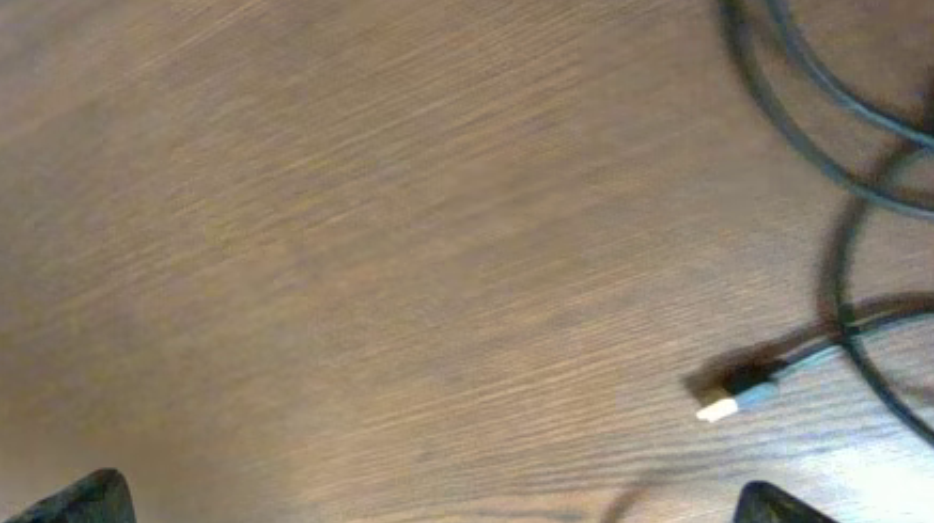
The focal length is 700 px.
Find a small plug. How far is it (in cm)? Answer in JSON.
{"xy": [746, 387], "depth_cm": 29.2}
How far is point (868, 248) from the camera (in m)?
0.281
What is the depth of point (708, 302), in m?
0.297
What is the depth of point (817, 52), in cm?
27.8
